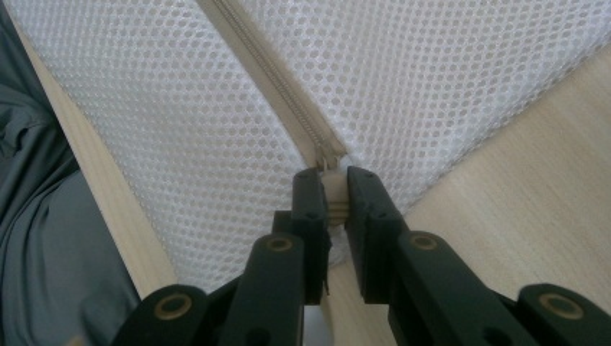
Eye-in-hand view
Please compute the straight-line distance between the zipper near x=274, y=80 and the spot at pixel x=346, y=218. Round it. Tell me briefly.

That's roughly 5 centimetres.

How distant is the spot at pixel x=543, y=173 from the spot at pixel x=20, y=87? Round it. Tell me briefly.

It's about 38 centimetres.

Quick one: depth of the zipper near x=274, y=80? Round it. Tell me briefly.

The zipper near x=274, y=80 sits about 10 centimetres away.

Give the 3D distance separating the spot at pixel x=201, y=182 and the spot at pixel x=467, y=166. Round it. Tell me briefly.

I get 10 centimetres.

